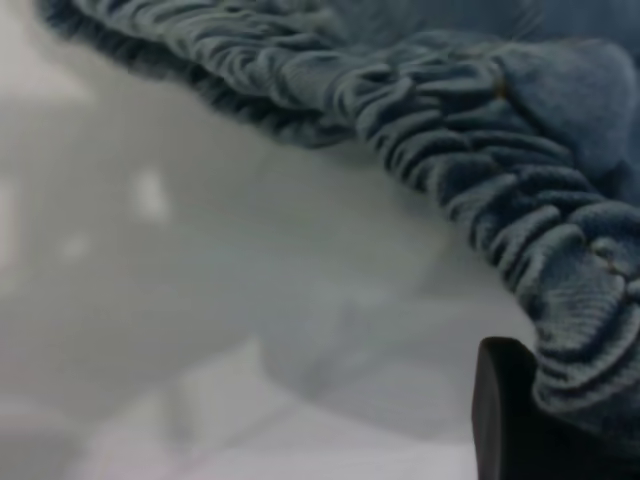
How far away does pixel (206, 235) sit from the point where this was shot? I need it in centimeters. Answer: 27.7 cm.
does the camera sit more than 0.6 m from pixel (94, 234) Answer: No.
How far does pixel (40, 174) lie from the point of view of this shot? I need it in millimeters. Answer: 249 mm.
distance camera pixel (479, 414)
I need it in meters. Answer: 0.127 m.
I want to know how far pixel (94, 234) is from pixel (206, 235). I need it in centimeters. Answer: 4.7 cm.
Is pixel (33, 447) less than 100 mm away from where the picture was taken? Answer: No.
